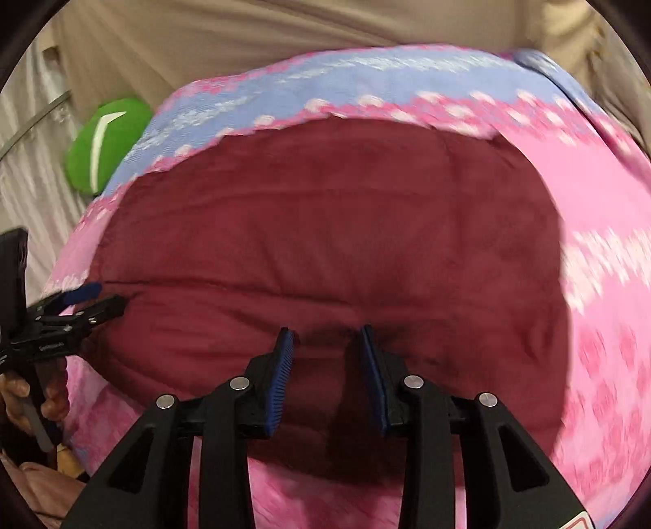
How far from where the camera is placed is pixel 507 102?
10.38 inches

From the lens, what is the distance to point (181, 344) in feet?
0.409

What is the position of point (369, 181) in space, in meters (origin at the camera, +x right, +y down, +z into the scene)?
(0.026, -0.059, 0.155)

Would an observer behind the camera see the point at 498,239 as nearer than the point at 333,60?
Yes

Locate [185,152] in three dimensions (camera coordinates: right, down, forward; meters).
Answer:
(-0.308, -0.256, 0.429)

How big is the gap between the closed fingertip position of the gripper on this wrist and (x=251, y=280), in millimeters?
56

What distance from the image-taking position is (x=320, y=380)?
0.109m

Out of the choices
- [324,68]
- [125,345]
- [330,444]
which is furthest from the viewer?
[324,68]

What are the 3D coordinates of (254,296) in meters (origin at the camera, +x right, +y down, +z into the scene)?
(-0.041, 0.014, 0.134)

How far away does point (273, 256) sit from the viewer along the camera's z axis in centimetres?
14.0

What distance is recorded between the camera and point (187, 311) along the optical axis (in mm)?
135

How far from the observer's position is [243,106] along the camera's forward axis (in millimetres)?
440

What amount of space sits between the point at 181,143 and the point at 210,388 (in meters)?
0.565

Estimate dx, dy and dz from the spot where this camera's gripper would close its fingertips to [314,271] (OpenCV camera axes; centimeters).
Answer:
(-0.9, -3.7, 0.3)

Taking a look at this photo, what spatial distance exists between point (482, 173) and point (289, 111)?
0.372 metres

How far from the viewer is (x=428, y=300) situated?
0.115 m

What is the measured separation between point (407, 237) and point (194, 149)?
495mm

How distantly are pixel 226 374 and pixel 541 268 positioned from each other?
18.6cm

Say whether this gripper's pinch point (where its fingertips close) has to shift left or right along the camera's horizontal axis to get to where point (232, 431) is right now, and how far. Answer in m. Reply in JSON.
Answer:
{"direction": "left", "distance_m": 0.027}

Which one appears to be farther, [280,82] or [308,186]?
[280,82]

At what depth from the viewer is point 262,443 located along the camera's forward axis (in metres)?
0.096

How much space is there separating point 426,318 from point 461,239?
5.0cm

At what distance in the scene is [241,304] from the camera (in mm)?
133

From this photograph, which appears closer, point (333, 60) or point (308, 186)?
point (308, 186)

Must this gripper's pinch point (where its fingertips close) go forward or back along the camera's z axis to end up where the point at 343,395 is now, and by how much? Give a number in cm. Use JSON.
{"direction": "back", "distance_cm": 2.6}

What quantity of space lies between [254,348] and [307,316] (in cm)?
3.3

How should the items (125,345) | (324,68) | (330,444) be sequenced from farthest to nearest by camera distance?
(324,68) > (125,345) > (330,444)
